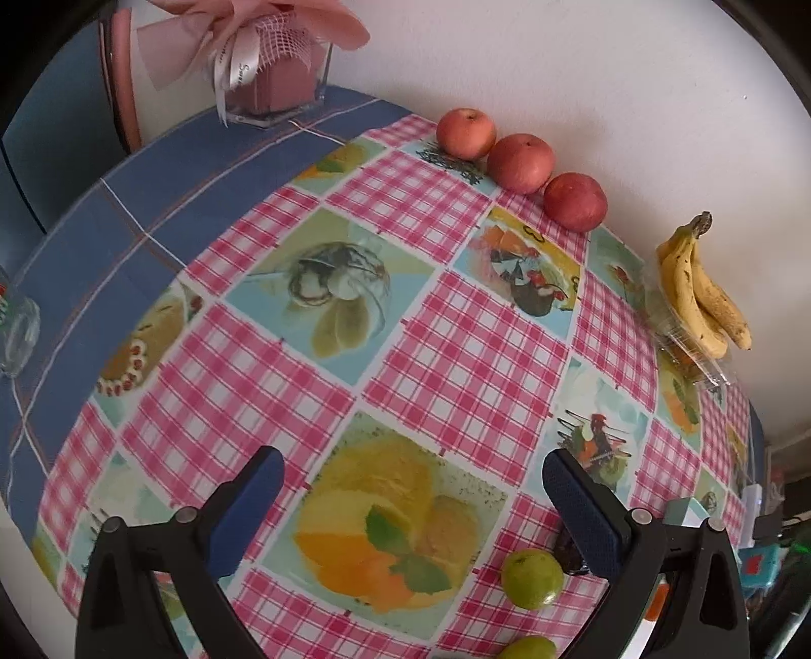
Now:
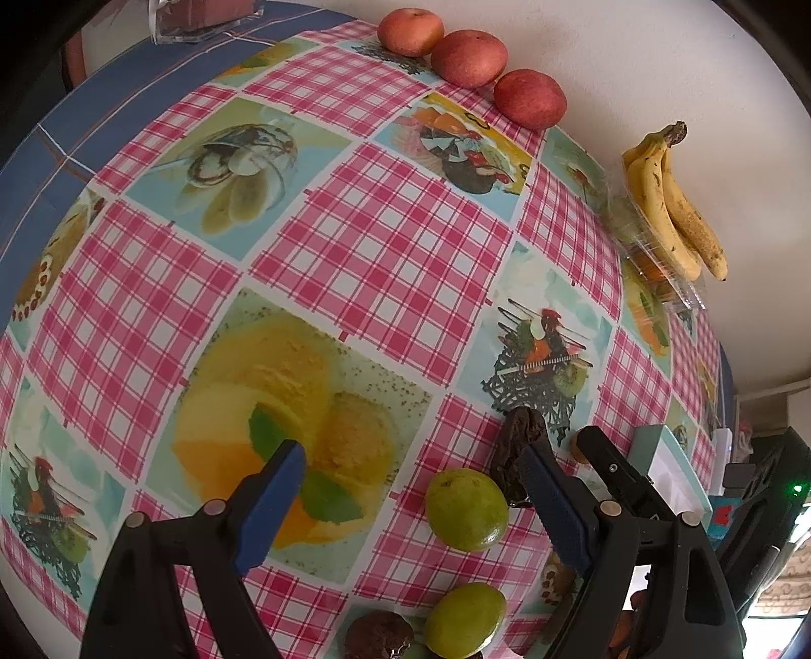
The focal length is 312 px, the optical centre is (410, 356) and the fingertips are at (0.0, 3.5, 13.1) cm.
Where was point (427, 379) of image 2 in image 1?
[504, 482]
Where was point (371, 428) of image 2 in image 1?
[461, 522]
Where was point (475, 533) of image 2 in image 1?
[539, 596]
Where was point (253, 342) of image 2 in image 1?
[369, 457]
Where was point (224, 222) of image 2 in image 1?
[333, 346]
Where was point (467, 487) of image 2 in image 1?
[536, 563]
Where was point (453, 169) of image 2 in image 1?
[520, 292]
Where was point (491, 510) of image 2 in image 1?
[551, 580]
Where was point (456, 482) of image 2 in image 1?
[528, 559]
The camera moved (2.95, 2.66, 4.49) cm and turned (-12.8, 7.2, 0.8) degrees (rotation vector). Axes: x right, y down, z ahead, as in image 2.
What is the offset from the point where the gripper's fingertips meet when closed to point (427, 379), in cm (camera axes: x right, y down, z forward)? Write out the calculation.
Same point in image 1: (504, 482)
Lens distortion: too large to triangulate
Estimated depth ≈ 16.5 cm
Right of the camera = (x - centre x) * depth / focal length = (427 - 410) * 16.5 / 312 = 0.9 cm
Down from the camera = (y - centre y) * depth / focal length = (379 - 356) * 16.5 / 312 = 1.2 cm
Offset = (right, down, depth) - fingertips = (0.9, 1.2, 16.5) - (0.0, 3.5, 13.1) = (0.9, -2.3, 3.4) cm
If I closed now, would that point be between the fingertips? no
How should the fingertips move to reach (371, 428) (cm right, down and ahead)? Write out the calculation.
Same point in image 1: (461, 522)
Lens distortion: too large to triangulate
Estimated depth ≈ 15.0 cm
Right of the camera = (x - centre x) * depth / focal length = (371 - 410) * 15.0 / 312 = -1.9 cm
Down from the camera = (y - centre y) * depth / focal length = (428 - 356) * 15.0 / 312 = 3.5 cm
Offset = (right, down, depth) - fingertips = (-1.9, 3.5, 15.0) - (0.0, 3.5, 13.1) = (-1.9, 0.0, 1.9) cm
If I closed now, would that point be between the fingertips? no
